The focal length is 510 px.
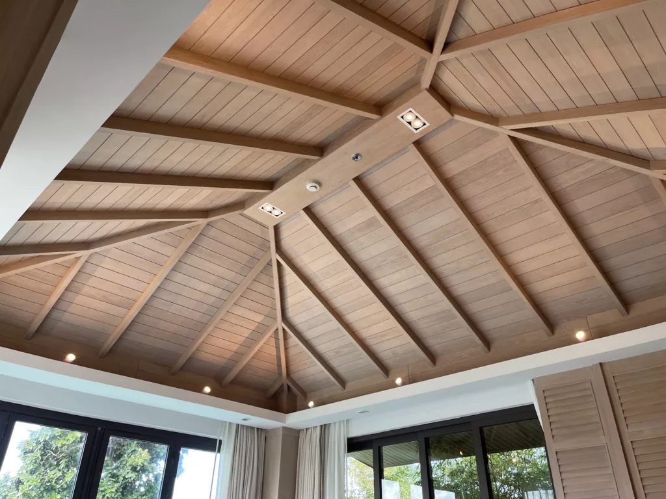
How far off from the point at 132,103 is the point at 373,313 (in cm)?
297

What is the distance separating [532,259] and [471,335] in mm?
1003

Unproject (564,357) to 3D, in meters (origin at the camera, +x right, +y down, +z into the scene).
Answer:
(1.82, 0.84, 3.97)

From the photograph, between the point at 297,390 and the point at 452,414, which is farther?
the point at 297,390

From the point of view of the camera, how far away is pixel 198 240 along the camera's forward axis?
172 inches

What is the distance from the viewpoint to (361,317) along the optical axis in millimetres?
4980

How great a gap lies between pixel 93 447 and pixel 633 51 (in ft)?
18.0

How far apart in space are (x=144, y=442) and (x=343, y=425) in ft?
7.06

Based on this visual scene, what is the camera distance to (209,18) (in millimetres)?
2434

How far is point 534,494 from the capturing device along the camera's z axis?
165 inches

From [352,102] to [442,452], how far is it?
11.7 feet

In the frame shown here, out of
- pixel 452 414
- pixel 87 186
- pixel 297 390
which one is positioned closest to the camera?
pixel 87 186

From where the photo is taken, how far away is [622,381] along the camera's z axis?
3.87 m

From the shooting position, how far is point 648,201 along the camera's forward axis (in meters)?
3.44

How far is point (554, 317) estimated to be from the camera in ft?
13.9

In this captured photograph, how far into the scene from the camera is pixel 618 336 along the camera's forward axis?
12.3 ft

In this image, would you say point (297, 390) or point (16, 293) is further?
point (297, 390)

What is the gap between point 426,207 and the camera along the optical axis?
4.00 m

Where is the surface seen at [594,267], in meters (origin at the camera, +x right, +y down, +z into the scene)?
(1.94, 0.13, 3.76)

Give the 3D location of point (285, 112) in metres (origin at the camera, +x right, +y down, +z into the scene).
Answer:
(-0.30, -0.87, 3.18)

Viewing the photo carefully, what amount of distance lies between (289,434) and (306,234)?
276 cm

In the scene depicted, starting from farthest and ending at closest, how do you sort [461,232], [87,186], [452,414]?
[452,414]
[461,232]
[87,186]
